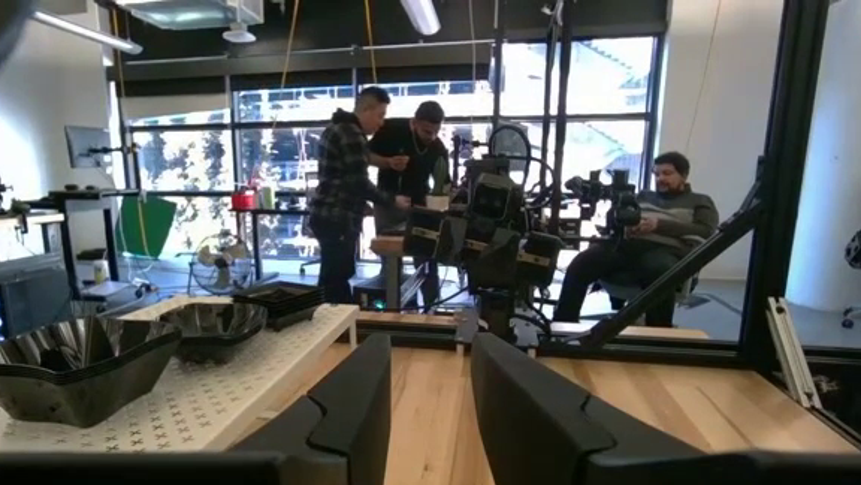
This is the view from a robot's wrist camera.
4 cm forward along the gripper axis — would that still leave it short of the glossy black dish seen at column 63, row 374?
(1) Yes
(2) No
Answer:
(1) Yes
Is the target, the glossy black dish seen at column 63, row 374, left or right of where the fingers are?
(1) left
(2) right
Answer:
(1) left
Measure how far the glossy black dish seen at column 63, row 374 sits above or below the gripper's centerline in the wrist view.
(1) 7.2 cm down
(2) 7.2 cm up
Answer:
(1) 7.2 cm down
